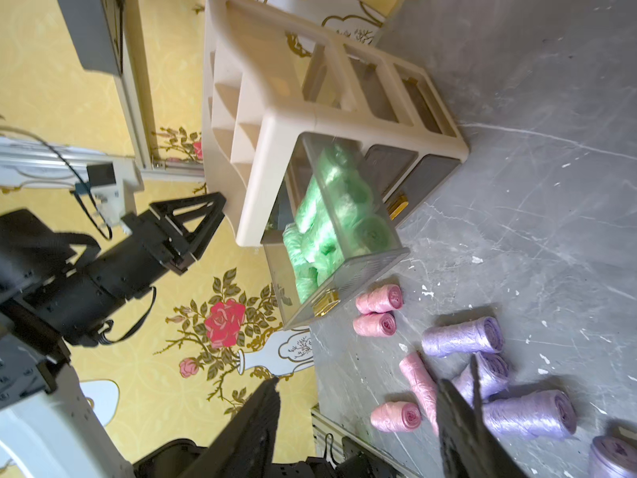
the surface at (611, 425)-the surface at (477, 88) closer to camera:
the surface at (611, 425)
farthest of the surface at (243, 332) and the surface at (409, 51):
the surface at (243, 332)
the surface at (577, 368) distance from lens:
230mm
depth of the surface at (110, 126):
667mm
